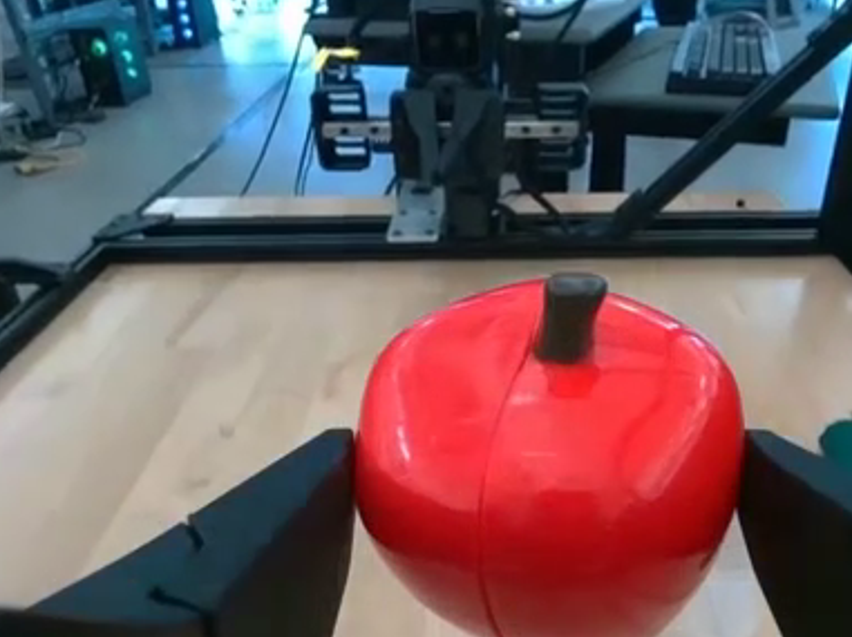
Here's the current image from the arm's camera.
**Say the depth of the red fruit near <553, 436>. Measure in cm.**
Approximately 9.0 centimeters.

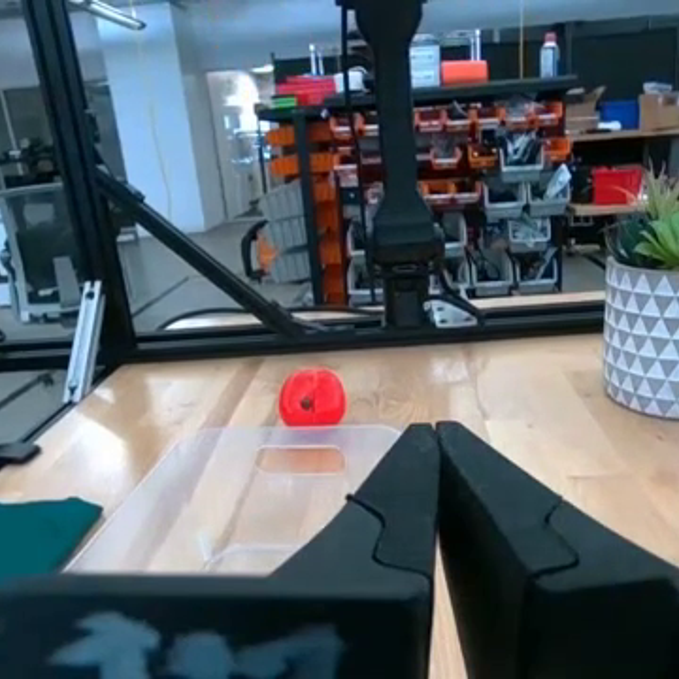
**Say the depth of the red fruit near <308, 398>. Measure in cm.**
Approximately 52.3 centimeters.

